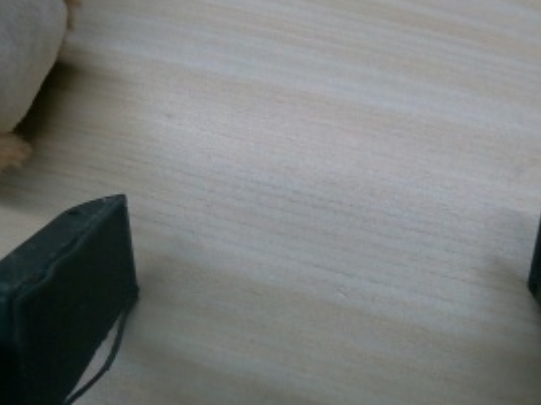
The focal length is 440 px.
point <416, 96> z distance from camera: 12 centimeters.
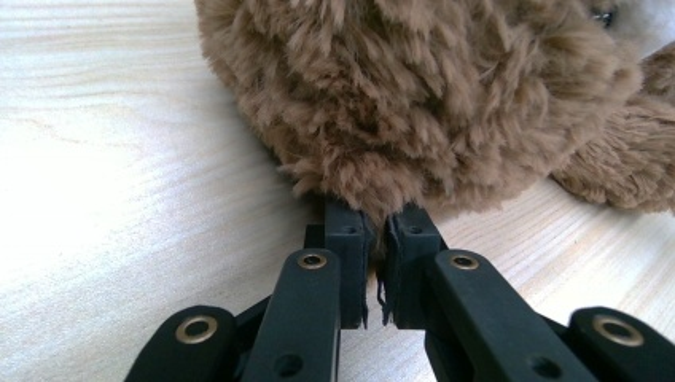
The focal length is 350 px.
point <545, 349> z distance from camera: 5 centimeters.
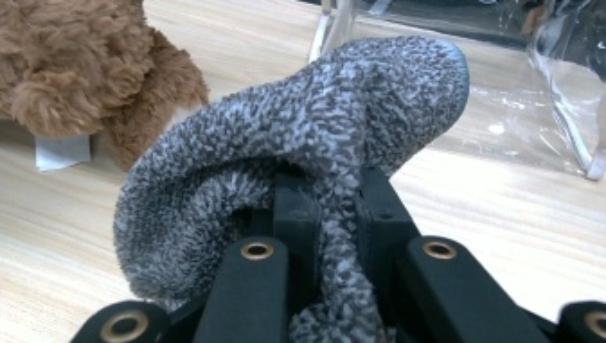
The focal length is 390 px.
point <403, 153> z distance from camera: 13 centimeters.
